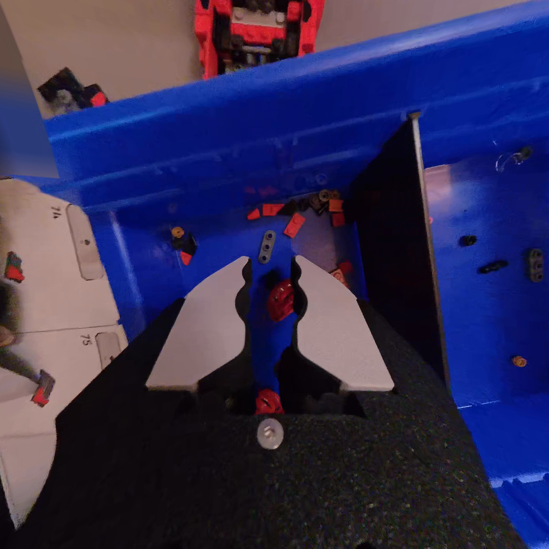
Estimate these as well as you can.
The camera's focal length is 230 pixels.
(1) Which is farther away in this picture, the spot at (416,274) or the half-built red model located at (255,32)?
Solution: half-built red model located at (255,32)
(2) Compare the depth of the parts bin located at (267,124) and the worktop located at (133,44); which is closer to the camera?
Solution: parts bin
(3) How far is the half-built red model located at (255,32) away from the spot at (531,477) (millimetres)? Digits only.
Solution: 299
(4) Determine whether the grey three-hole beam located at (266,246) is positioned at a distance of less than 100 mm from the camera.
Solution: nope
(5) Range to the spot at (294,151) (millimetres)? Digits only.
Solution: 95
(6) How far is the spot at (65,73) from me, looking through this camera (millimetres)? Digits only.
Solution: 141
(7) How far is the spot at (114,104) located from the parts bin located at (267,124) (millimetres)? Digits only.
Solution: 42
